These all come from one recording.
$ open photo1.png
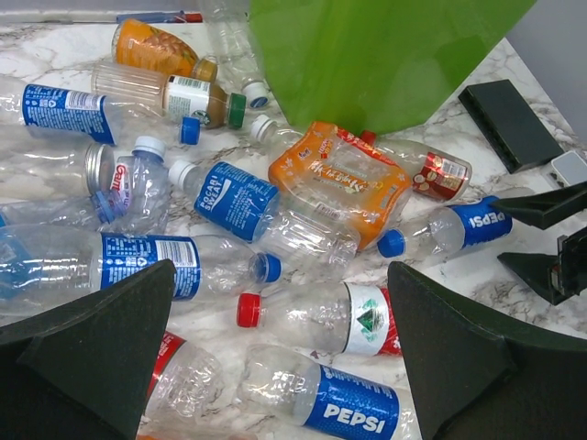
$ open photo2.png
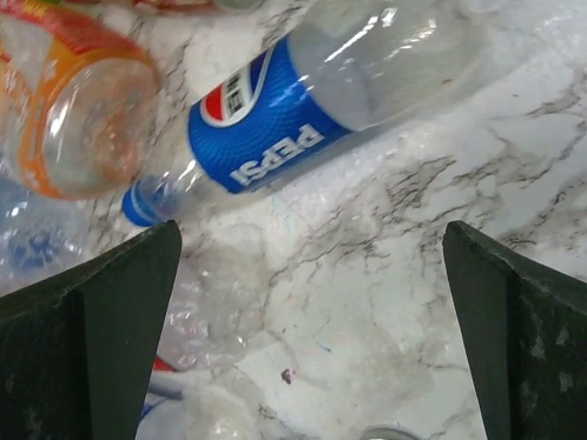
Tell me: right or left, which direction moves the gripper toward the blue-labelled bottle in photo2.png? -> left
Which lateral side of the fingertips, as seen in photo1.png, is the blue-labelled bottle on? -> right
